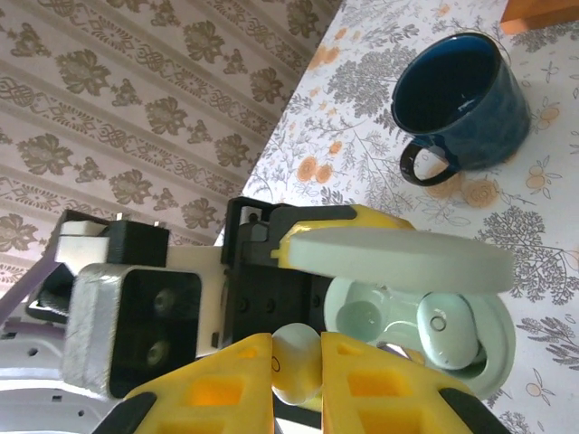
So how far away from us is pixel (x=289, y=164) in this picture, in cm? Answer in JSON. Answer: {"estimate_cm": 55.8}
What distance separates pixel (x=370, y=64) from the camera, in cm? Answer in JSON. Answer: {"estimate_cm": 49.1}
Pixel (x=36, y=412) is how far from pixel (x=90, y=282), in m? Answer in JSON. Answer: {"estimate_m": 0.340}
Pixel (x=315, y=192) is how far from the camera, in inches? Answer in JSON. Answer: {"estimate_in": 19.2}
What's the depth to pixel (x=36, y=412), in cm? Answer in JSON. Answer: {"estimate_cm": 34.2}
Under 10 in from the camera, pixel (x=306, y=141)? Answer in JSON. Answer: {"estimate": false}
